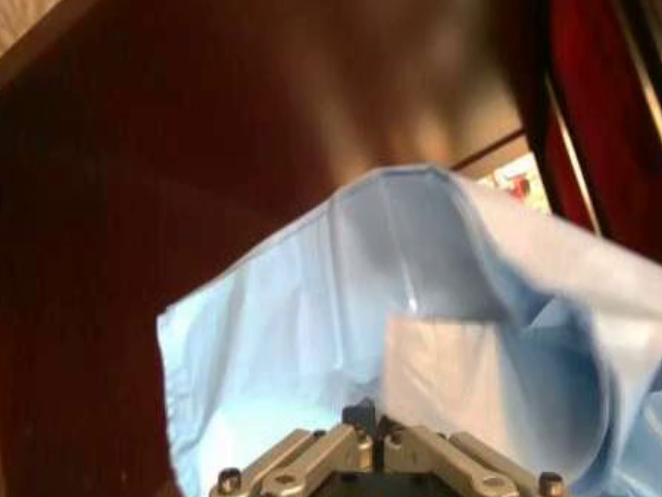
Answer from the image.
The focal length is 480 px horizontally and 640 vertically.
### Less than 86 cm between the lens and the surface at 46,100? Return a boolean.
True

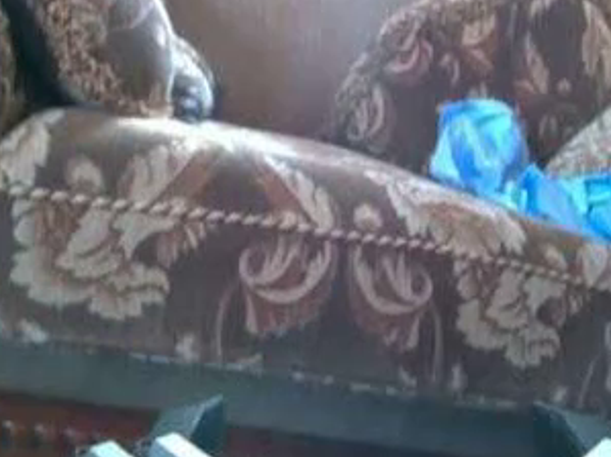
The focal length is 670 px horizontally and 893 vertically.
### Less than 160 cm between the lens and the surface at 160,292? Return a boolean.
True

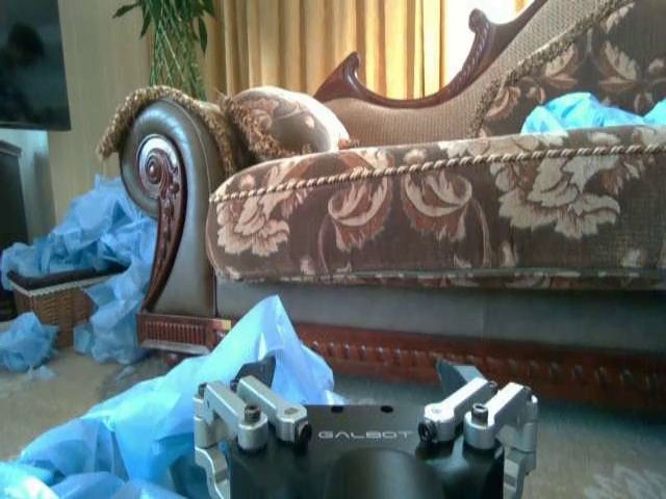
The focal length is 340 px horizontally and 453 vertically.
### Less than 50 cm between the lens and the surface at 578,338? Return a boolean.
False

